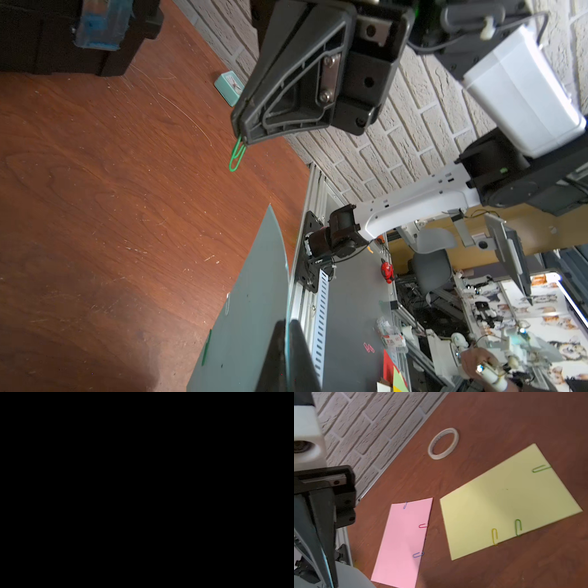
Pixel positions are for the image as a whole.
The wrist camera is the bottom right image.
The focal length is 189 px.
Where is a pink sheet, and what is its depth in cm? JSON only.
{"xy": [404, 543], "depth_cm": 47.0}
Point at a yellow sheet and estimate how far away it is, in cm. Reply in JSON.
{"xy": [509, 502], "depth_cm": 34.0}
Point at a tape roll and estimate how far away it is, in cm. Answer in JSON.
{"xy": [443, 443], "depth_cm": 53.4}
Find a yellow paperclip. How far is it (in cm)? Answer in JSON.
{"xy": [495, 537], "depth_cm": 33.1}
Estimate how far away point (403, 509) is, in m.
0.529
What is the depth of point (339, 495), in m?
0.201
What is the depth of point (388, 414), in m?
0.673
